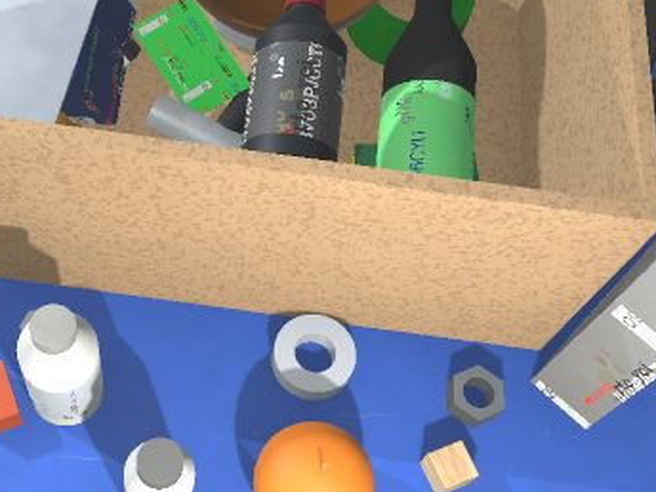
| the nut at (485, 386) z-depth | 79.3 centimetres |
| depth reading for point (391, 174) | 61.7 centimetres |
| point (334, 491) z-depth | 67.2 centimetres |
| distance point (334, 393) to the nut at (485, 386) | 11.6 centimetres |
